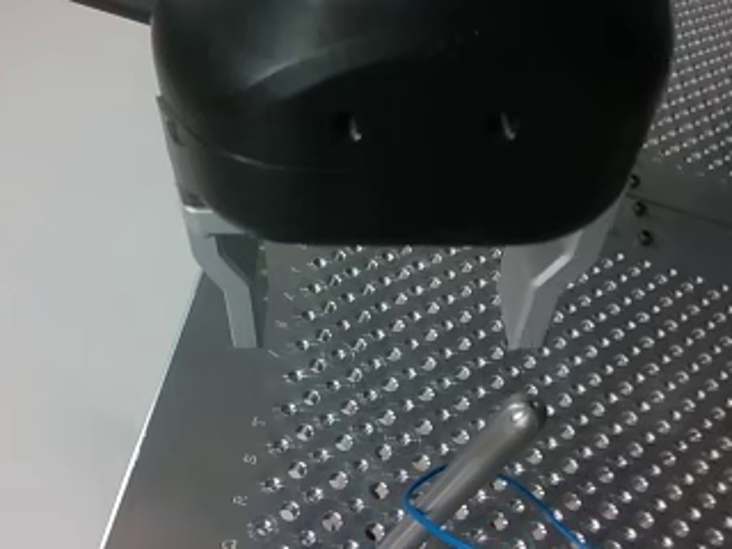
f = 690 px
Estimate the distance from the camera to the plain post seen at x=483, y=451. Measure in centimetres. 20.3 cm
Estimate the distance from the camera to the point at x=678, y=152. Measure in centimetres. 59.4 cm
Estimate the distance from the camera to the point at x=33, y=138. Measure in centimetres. 43.5 cm
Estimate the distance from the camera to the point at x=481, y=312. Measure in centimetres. 41.9 cm
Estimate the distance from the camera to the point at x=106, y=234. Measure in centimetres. 39.2 cm
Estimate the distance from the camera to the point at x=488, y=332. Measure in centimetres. 41.1 cm
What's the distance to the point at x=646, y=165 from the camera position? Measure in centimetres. 56.9 cm
